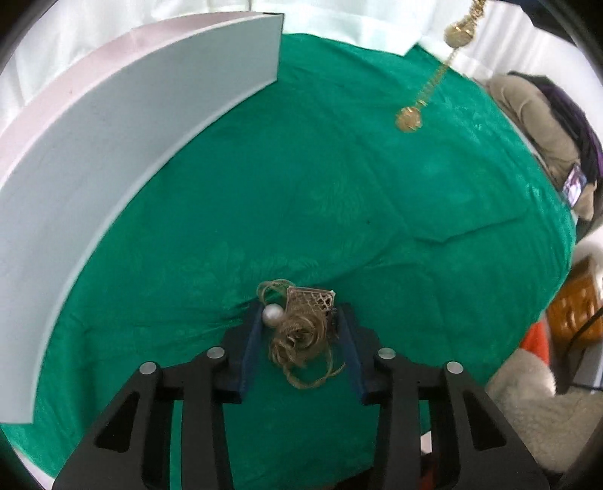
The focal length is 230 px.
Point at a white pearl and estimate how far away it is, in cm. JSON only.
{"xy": [272, 315], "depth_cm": 10.7}
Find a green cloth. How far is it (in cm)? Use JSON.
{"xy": [339, 196], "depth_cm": 15.2}
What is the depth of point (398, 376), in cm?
6.3
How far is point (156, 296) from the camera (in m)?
0.109
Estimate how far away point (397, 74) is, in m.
0.302
